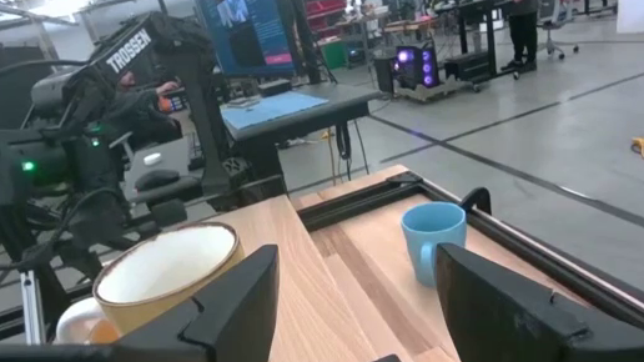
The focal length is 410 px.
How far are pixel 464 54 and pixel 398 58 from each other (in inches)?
30.12

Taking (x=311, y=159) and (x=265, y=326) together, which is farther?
(x=311, y=159)

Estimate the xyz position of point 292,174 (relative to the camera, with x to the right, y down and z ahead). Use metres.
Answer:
(-0.242, -0.056, 3.341)

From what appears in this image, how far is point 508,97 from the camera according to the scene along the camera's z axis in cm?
416.1

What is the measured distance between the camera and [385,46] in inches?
213.32

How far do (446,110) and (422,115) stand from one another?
24.6 cm

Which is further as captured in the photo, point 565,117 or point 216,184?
point 565,117

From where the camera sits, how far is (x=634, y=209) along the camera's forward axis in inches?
81.68

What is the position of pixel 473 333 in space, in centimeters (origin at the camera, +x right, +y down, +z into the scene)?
(3.2, 3.2, 8.5)

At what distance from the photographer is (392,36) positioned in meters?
5.323

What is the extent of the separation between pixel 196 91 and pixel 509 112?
3696 mm

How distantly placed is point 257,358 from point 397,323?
48.4cm

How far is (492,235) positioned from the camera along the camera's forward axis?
656mm

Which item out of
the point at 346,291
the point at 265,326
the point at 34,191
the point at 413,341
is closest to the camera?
the point at 265,326

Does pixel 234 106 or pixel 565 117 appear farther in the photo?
pixel 565 117

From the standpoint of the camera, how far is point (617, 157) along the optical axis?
102.08 inches

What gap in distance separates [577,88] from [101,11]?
508.8 cm

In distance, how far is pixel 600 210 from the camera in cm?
212.7

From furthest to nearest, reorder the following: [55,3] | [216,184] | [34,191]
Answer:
[55,3], [216,184], [34,191]

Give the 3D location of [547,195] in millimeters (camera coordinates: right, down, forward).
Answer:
(1318, 84, 2369)

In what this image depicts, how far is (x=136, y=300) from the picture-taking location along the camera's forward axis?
9.84 inches

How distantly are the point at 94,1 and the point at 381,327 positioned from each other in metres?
5.177

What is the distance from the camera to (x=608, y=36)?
533.9 centimetres
